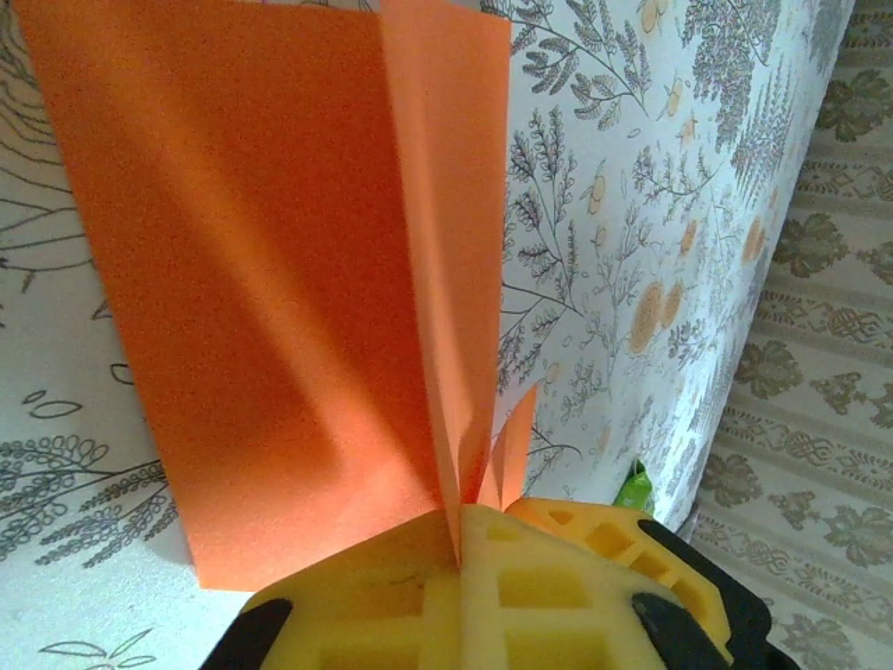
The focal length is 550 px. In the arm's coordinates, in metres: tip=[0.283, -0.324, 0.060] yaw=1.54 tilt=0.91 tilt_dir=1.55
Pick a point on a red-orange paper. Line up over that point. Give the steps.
Red-orange paper: pixel (286, 168)
Going straight down, the gripper lands at: (316, 452)
Offset right in the image ≈ 0.003 m
Offset up in the image ≈ 0.058 m
Image right, in the arm's axes = (cos(yaw), sin(yaw)) = (cos(1.54), sin(1.54)) = (0.031, 1.000)
Image up, in the arm's axes = (-sin(yaw), cos(yaw)) = (-1.000, 0.031)
Move = offset right · image right + offset up · image up = 0.003 · (0.031, 1.000) + 0.058 · (-1.000, 0.031) = (-0.058, 0.005) m
Target = tip + move = (0.283, -0.324) + (-0.058, 0.005) = (0.225, -0.319) m
Length of the move = √((-0.058)² + 0.005²) = 0.058 m
Already lined up (within 0.02 m)? 0.058 ≥ 0.02, so no
